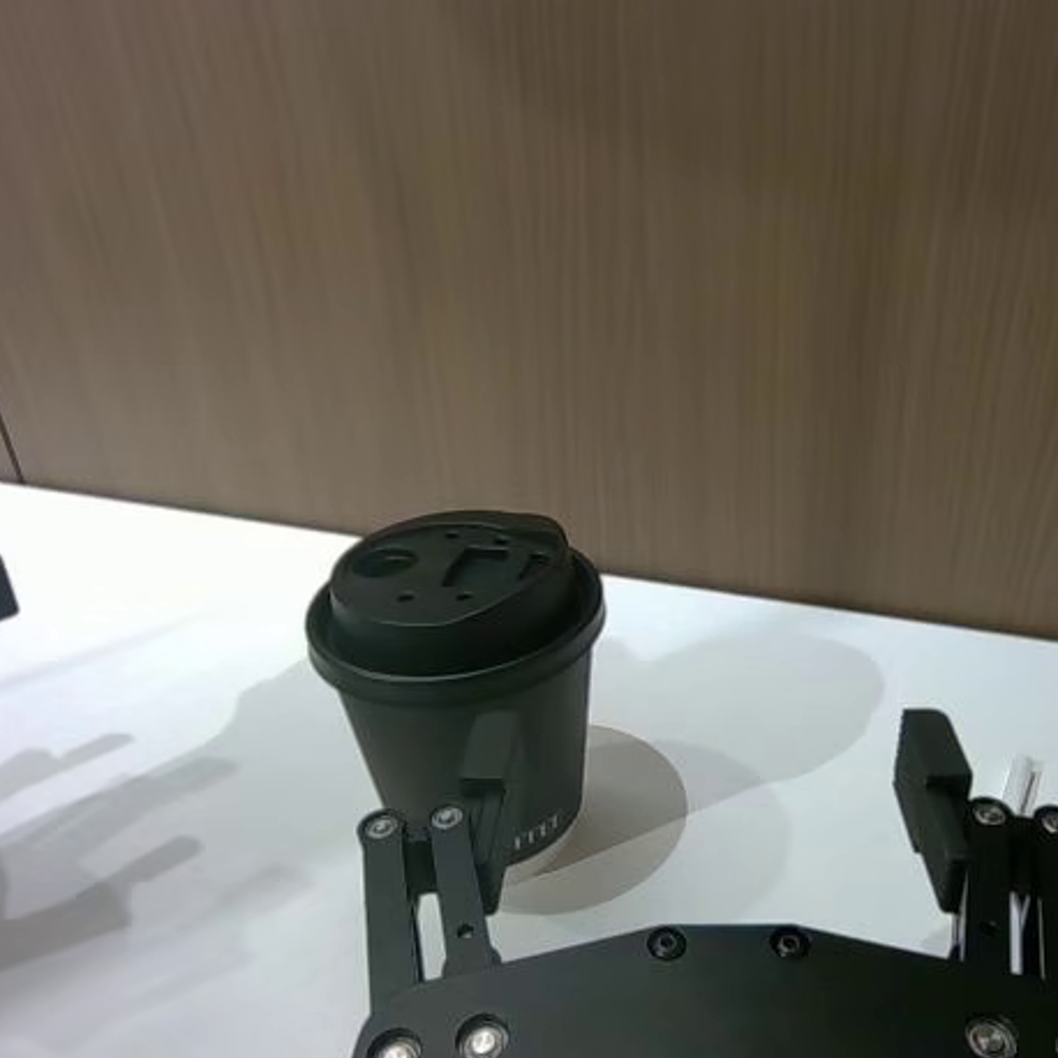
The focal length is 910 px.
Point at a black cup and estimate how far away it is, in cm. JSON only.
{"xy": [451, 620], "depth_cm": 24.4}
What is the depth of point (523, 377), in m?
0.446
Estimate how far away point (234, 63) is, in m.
0.416
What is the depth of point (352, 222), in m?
0.436
